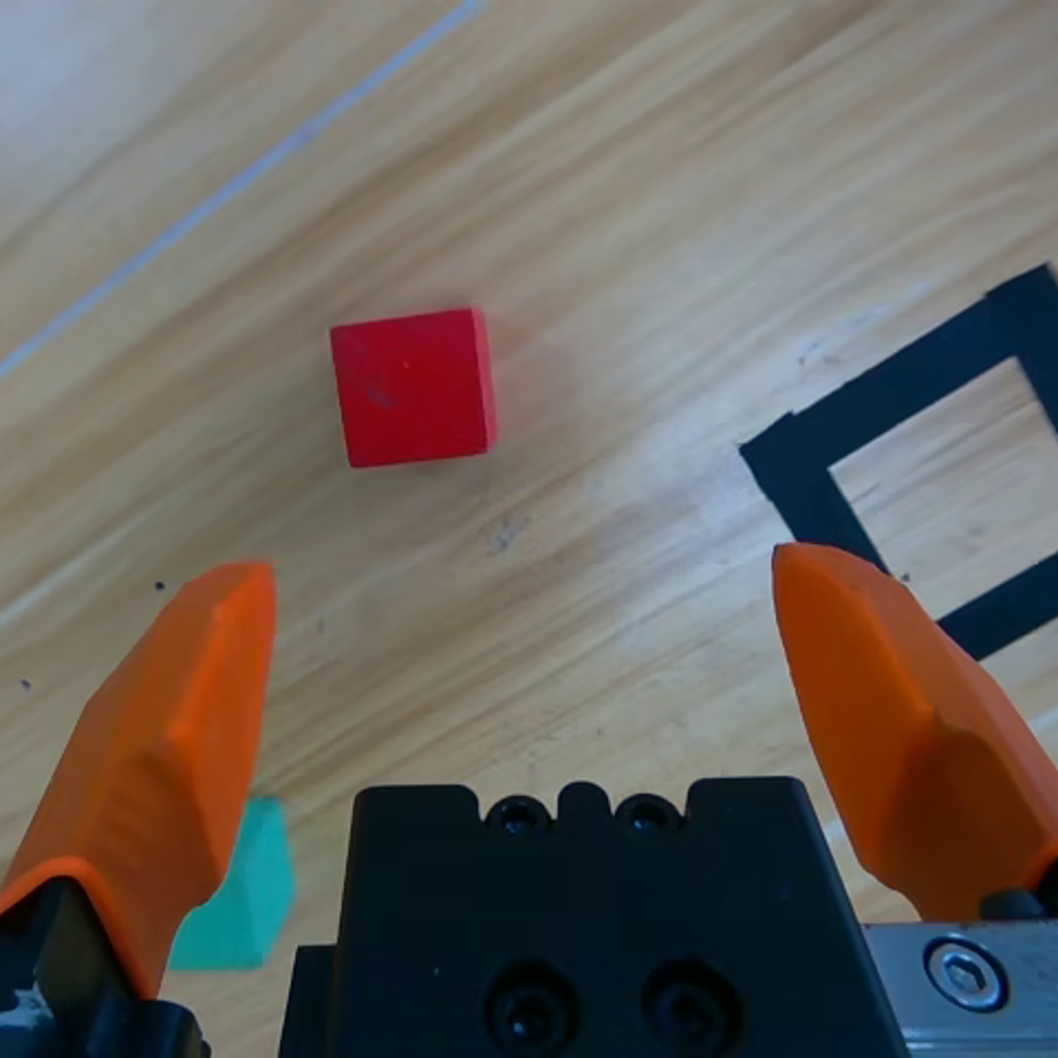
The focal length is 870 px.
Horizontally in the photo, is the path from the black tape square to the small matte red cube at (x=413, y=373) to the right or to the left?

Left.

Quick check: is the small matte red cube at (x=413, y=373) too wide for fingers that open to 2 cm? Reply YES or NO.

YES.

